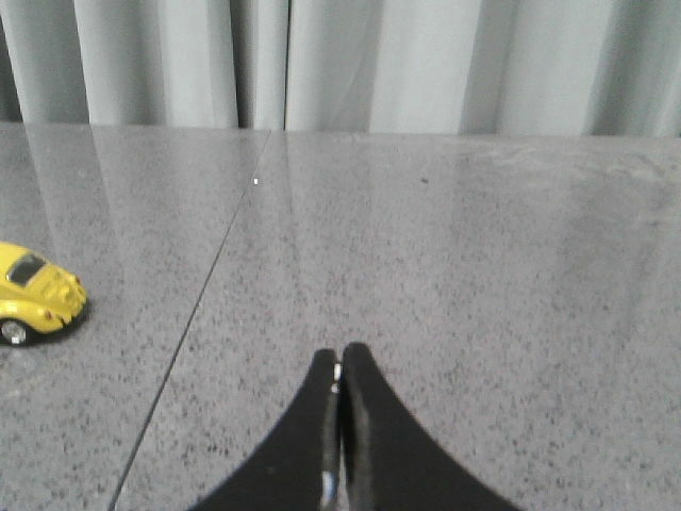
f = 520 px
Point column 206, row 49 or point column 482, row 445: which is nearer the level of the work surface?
point column 482, row 445
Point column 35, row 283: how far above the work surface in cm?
2.6
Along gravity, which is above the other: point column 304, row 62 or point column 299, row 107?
point column 304, row 62
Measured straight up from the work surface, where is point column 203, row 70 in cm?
7.0
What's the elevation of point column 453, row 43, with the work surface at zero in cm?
10.8
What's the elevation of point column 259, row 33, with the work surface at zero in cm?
11.4
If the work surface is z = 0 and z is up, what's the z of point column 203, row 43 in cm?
10.0
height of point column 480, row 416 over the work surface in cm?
0.0
